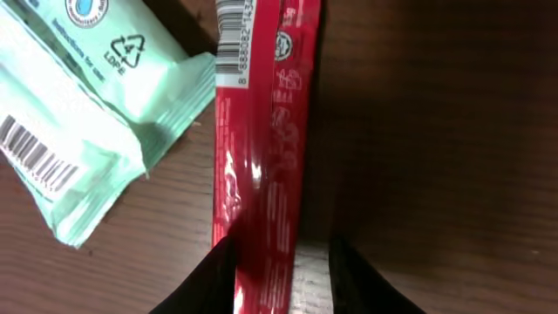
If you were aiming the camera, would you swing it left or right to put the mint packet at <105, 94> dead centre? Left.
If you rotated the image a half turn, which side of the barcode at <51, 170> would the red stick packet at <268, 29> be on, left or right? Left.
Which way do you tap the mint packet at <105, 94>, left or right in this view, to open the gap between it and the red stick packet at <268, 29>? Left.
